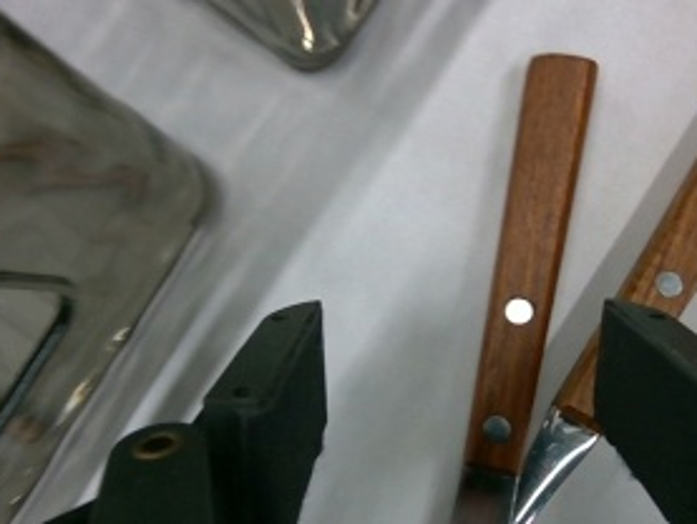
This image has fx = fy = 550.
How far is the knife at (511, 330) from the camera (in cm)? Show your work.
Real size ≈ 1.3 cm
Edge pixels: (487, 326), (544, 336)
Size in the image = √((544 - 487)² + (336 - 326)²) = 58 px
Depth = focal length × real size / size in the image = 550 × 1.3 / 58 = 12.3 cm
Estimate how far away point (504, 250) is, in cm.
12.8
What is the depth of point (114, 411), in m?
0.139
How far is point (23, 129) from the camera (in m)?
0.075
